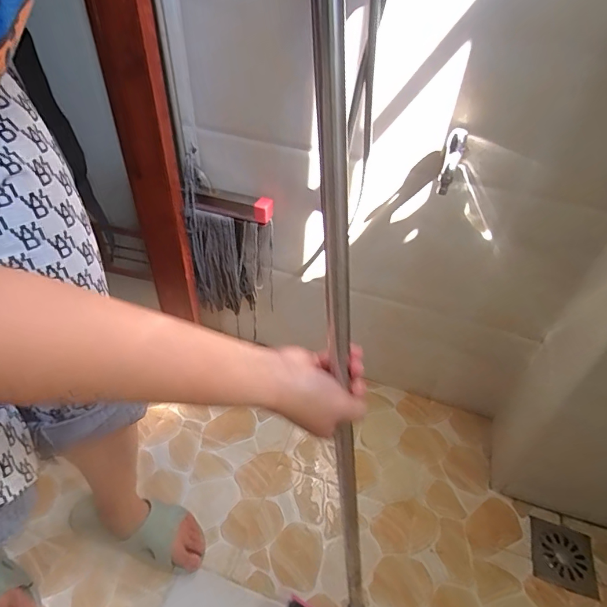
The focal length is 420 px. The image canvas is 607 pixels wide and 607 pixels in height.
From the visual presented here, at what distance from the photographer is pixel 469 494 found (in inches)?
35.64

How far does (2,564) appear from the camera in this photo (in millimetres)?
701

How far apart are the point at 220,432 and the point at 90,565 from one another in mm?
336

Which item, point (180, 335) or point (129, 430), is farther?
point (129, 430)

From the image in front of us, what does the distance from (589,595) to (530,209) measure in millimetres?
718

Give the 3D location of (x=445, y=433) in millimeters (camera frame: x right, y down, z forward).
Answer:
(339, 310, 1001)

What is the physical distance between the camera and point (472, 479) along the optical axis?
0.923 meters

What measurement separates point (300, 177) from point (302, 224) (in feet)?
0.328

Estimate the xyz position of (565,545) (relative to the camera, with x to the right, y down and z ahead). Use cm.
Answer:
(52.3, 48.3, 83.8)

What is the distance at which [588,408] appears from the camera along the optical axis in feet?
2.557

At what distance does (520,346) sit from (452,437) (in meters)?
0.276

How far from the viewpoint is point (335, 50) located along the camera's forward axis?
240mm

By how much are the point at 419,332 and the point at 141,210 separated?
63.3cm

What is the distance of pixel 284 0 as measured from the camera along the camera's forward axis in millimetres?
593

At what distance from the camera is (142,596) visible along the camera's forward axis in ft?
2.379

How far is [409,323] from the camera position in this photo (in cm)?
93.2

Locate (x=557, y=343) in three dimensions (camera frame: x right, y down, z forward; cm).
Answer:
(49.9, 7.9, 82.5)

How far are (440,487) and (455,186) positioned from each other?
0.633 meters

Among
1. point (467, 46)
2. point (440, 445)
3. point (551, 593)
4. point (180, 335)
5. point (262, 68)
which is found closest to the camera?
point (180, 335)

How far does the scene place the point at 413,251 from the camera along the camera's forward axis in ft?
2.637

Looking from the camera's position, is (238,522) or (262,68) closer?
(262,68)

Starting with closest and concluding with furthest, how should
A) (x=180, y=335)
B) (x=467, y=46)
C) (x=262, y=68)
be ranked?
(x=180, y=335) → (x=467, y=46) → (x=262, y=68)

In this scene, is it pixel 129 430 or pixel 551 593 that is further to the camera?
pixel 551 593
